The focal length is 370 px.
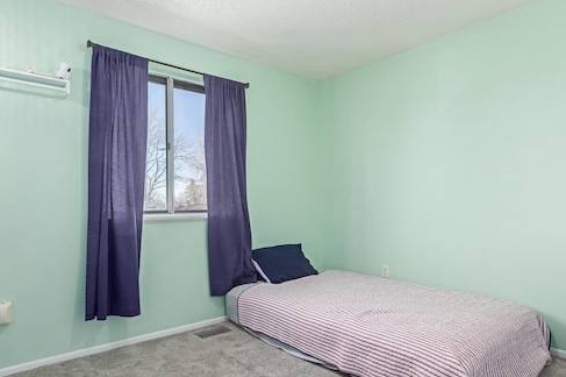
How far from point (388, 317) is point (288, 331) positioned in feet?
2.24

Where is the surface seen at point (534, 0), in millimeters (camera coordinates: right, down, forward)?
(1734, -1301, 2718)

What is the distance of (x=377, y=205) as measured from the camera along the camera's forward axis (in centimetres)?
368

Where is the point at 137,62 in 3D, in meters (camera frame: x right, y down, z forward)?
(-1.10, -0.95, 2.74)

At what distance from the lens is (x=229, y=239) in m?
3.25

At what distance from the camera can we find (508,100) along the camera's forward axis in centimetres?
284

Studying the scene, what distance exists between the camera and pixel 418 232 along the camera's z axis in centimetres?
335

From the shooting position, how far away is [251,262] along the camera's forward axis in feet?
11.1

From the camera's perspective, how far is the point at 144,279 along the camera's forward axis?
277 cm

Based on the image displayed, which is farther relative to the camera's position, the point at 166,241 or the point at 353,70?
the point at 353,70

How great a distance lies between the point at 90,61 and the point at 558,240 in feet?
11.3

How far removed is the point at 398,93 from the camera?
3542 mm

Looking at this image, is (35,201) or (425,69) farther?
(425,69)

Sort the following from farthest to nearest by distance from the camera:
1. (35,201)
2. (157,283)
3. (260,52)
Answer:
(260,52) → (157,283) → (35,201)

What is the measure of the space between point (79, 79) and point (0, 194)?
36.7 inches

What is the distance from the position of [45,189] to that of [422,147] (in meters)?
2.98

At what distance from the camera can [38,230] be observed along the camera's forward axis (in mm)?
2297

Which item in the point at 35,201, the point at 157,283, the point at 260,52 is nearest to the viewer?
the point at 35,201

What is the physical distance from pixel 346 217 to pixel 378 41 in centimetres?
171

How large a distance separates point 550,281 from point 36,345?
3427mm

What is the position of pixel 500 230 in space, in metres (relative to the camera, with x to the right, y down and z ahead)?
(1.61, 0.32, 2.85)

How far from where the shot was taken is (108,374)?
2185 mm
